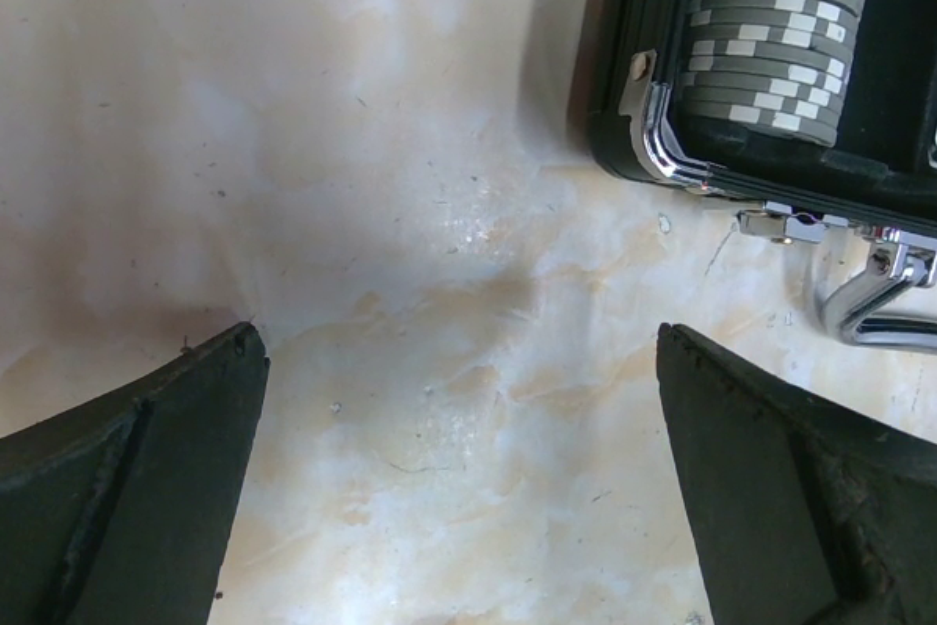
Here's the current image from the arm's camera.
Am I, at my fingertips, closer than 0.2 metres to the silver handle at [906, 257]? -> Yes
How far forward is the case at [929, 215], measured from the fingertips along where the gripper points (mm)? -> Close to 49 millimetres.
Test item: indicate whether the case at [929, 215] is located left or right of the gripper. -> Looks like right.
